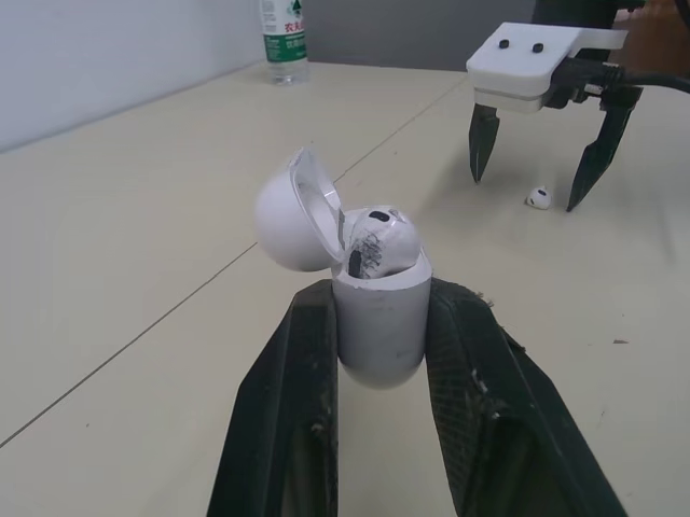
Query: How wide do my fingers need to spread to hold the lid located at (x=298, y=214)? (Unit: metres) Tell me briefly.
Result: The width across the lid located at (x=298, y=214) works out to 0.017 metres.
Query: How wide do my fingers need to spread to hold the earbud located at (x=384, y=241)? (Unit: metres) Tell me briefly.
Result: The width across the earbud located at (x=384, y=241) works out to 0.013 metres.
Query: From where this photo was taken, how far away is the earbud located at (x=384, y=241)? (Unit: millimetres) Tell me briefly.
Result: From the lens, the earbud located at (x=384, y=241) is about 78 millimetres away.
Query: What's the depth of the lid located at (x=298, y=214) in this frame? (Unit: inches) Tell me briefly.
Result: The lid located at (x=298, y=214) sits 3.0 inches from the camera.
